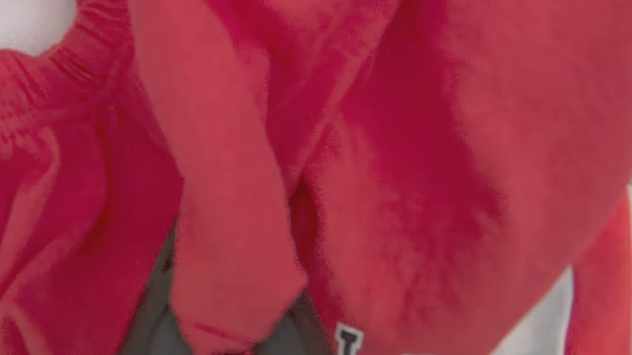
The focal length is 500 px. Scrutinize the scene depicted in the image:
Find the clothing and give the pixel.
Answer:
(393, 75)

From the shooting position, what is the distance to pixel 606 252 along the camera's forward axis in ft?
0.440

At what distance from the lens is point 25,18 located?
117 mm

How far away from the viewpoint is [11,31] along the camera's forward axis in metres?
0.115

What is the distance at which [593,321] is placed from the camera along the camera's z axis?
13.2 cm
